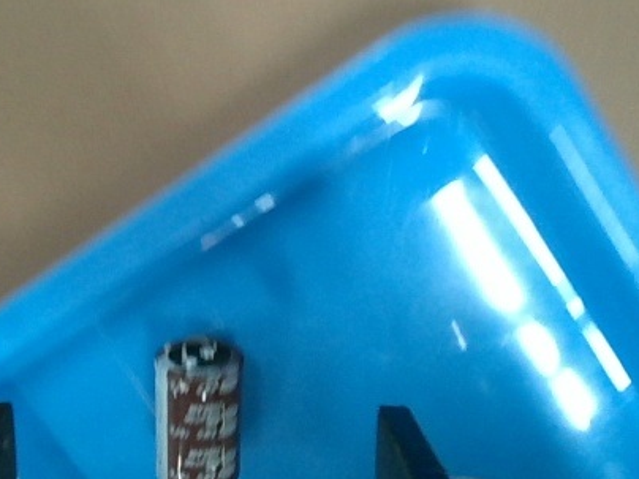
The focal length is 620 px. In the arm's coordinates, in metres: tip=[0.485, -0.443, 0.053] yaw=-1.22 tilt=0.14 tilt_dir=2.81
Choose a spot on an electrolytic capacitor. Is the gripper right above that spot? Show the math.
Electrolytic capacitor: pixel (200, 370)
Spot straight below the gripper: (211, 381)
Offset right in the picture ≈ -0.004 m
Offset up in the picture ≈ 0.003 m
Picture right, in the arm's axes = (cos(yaw), sin(yaw)) = (cos(-1.22), sin(-1.22)) = (0.344, -0.939)
Picture up, in the arm's axes = (-sin(yaw), cos(yaw)) = (0.939, 0.344)
Move = offset right * picture right + offset up * picture up = -0.004 * (0.344, -0.939) + 0.003 * (0.939, 0.344) = (0.001, 0.005) m
Goal = tip + move = (0.485, -0.443) + (0.001, 0.005) = (0.486, -0.438) m
Distance to move = sqrt(0.001^2 + 0.005^2) = 0.005 m
Lined up (within 0.02 m)? 0.005 < 0.02, so yes
